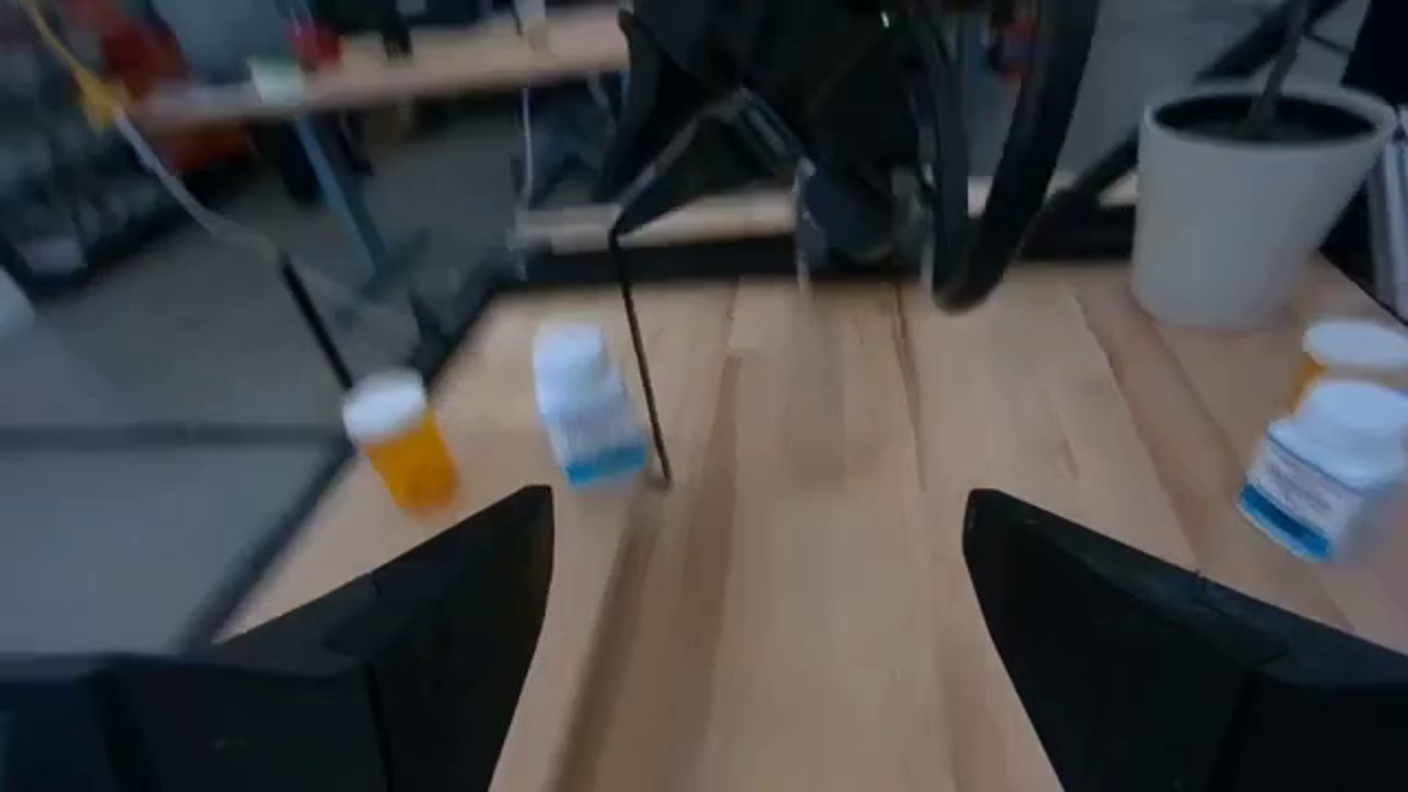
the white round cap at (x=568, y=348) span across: 3.9 centimetres
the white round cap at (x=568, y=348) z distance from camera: 37.3 centimetres
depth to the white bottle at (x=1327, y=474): 33.0 centimetres
